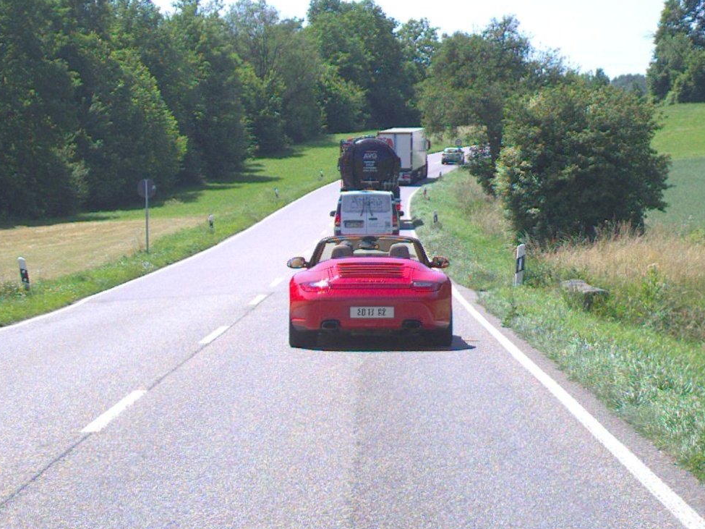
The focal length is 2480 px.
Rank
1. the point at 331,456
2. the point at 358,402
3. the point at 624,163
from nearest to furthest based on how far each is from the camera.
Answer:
the point at 331,456
the point at 358,402
the point at 624,163

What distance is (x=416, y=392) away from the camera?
21.6m

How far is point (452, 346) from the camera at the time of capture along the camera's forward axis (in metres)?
27.1

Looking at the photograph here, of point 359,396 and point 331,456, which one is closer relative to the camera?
point 331,456

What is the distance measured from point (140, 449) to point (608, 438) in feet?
11.0

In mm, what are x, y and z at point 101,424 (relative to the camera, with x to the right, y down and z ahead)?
(-1891, 1194, 18720)

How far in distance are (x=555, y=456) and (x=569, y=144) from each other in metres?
59.9

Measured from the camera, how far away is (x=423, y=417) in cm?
1884

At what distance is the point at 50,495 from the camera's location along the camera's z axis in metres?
14.0

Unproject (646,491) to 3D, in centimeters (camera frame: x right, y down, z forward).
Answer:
(167, 128, 1403)

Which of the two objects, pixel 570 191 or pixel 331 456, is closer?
pixel 331 456

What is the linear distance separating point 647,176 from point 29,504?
210 ft

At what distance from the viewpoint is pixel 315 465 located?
1540cm

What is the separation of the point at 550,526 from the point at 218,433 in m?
5.84

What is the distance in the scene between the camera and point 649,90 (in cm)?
7728

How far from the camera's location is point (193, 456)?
16.1 metres

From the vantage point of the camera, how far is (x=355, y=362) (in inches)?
1010

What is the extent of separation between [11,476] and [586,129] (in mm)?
60996

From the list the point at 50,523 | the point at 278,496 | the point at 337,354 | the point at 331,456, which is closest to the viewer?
the point at 50,523

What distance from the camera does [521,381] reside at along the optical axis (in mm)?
23302

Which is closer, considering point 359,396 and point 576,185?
point 359,396

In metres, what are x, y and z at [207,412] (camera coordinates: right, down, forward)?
(-1.13, 1.16, 19.50)

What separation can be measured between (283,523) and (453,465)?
306 cm
